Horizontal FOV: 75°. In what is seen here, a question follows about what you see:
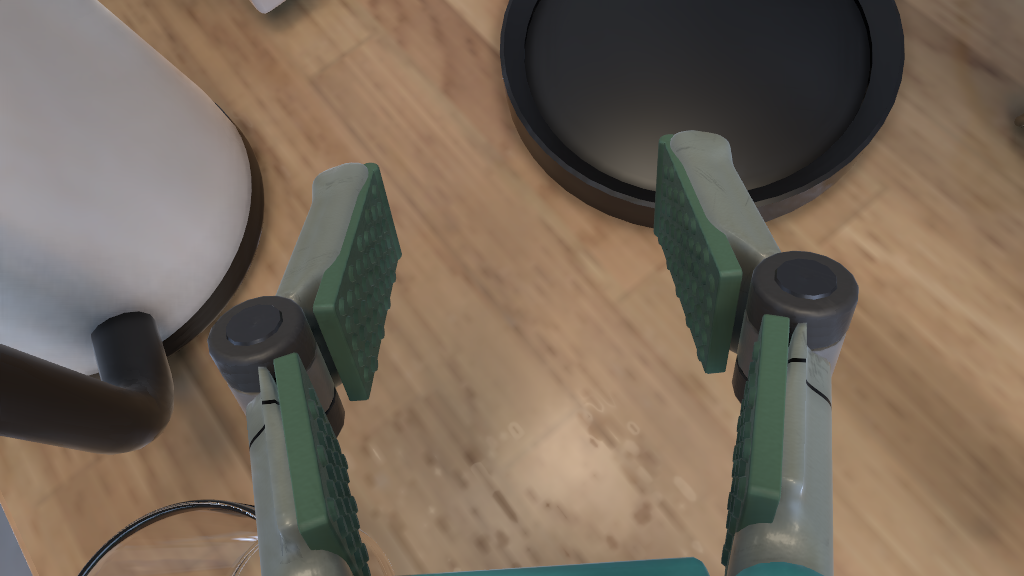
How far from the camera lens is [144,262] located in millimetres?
257

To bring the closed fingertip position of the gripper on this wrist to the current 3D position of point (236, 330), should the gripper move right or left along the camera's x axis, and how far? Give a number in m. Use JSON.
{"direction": "left", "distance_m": 0.044}

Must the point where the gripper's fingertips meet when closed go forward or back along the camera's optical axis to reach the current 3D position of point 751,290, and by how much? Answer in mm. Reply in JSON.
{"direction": "back", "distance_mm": 35}

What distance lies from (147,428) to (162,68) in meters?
0.144

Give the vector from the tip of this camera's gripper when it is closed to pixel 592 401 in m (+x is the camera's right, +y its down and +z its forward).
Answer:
(0.031, 0.059, 0.144)

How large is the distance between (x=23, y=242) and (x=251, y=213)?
101 mm

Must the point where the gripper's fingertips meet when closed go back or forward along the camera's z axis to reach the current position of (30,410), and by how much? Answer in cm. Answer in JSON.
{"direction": "forward", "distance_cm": 4.4}

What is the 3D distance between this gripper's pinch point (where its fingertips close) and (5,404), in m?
0.145

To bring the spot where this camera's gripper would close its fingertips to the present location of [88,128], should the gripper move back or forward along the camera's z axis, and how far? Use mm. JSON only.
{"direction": "forward", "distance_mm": 85}

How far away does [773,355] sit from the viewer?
0.090 m

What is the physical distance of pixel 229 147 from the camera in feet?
0.982

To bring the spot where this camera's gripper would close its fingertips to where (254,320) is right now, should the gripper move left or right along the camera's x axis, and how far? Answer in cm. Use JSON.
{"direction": "left", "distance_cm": 4.2}

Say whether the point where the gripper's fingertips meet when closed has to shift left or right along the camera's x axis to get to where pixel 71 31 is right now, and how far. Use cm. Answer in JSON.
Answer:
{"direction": "left", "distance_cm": 14.6}

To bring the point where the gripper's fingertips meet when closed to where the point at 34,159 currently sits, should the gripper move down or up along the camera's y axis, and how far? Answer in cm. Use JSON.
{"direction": "up", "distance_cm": 2.8}

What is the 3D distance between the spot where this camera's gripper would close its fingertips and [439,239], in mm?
179

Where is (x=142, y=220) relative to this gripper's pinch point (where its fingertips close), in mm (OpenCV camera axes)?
(-140, -13, 113)

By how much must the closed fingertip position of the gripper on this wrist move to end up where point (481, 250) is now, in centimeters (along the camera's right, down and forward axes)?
(-1.6, -0.5, 17.1)

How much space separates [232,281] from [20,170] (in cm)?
10.7

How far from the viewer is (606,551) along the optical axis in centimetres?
26.0

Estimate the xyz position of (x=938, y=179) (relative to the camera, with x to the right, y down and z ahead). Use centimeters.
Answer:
(18.9, -4.8, 29.6)
